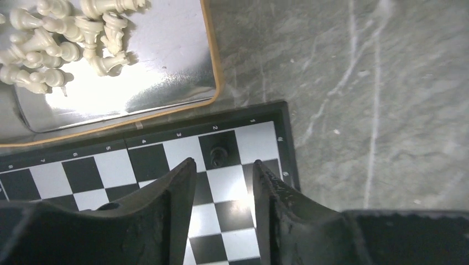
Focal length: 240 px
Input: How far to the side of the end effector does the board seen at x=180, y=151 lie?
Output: It comes to 41 mm to the left.
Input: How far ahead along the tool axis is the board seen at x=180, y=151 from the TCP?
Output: About 38 mm.
